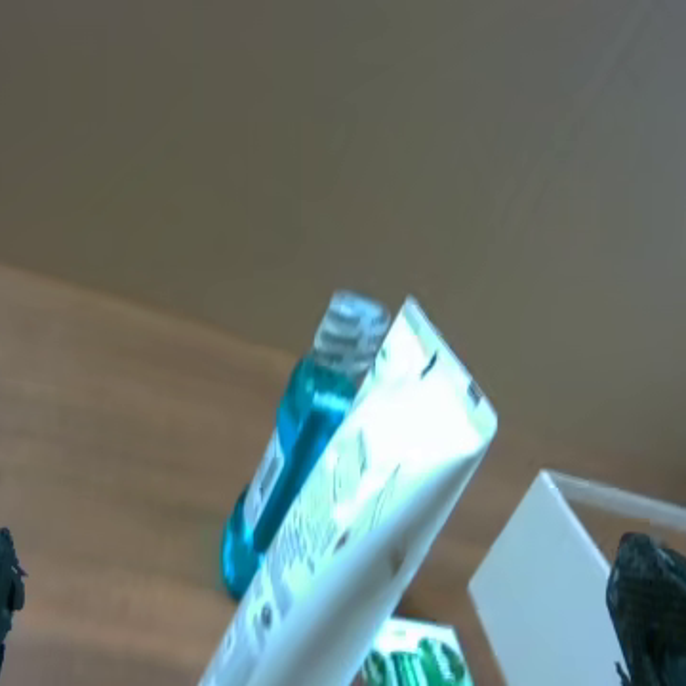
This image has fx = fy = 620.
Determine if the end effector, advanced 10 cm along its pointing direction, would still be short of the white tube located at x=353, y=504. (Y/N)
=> N
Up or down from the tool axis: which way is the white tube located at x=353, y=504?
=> Down
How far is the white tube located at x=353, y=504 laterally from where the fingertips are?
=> Right: 1.1 cm
